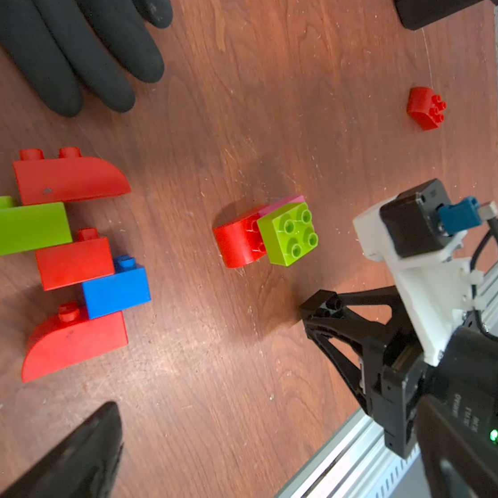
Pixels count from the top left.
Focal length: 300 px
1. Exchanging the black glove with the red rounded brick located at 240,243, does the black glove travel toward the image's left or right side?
Right.
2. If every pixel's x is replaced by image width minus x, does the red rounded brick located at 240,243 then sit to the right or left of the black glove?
Left.
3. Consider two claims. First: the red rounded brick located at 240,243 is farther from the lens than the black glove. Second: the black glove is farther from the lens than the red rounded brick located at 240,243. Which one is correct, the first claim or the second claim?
The first claim.
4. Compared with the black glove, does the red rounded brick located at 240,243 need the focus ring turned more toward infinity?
Yes.
